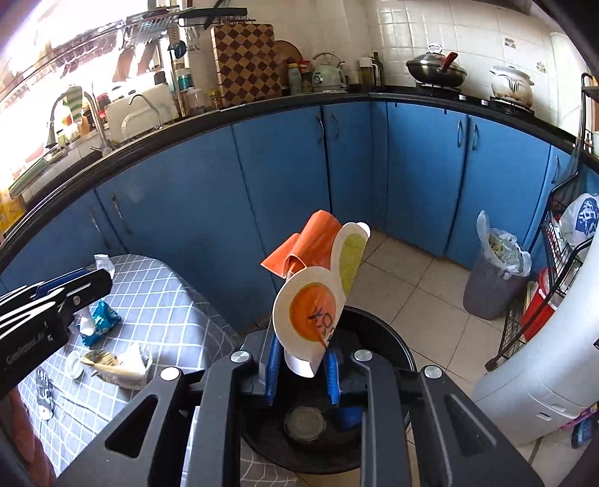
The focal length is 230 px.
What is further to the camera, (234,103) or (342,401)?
(234,103)

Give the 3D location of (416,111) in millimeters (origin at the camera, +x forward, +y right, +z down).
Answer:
(732, 490, -596)

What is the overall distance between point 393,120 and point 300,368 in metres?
1.078

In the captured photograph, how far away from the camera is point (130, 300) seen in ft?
0.856

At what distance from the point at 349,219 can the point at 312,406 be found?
2.893 feet

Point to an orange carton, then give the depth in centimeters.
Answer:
(318, 296), 8.5 centimeters

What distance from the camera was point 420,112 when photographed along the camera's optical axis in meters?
0.720

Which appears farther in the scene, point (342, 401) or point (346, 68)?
point (346, 68)

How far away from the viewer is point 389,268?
3.546 feet

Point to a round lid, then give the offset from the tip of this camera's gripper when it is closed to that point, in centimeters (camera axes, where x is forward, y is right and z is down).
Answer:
(304, 425), offset (22.5, 1.0, 29.3)

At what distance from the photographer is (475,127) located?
0.583 metres

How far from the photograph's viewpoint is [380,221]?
48.58 inches

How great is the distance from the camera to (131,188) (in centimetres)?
39.9

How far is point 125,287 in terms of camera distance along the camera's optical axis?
11.15 inches

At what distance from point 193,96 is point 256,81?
294 mm

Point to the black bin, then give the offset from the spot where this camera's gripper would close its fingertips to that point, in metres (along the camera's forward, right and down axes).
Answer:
(397, 337), offset (0.125, 0.121, 0.066)

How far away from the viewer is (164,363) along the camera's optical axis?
18.5 cm

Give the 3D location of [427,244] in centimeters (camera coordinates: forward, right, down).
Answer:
(106.5, 66.7, -5.2)

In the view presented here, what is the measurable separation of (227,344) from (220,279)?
18.35 inches

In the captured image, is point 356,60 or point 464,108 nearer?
point 464,108
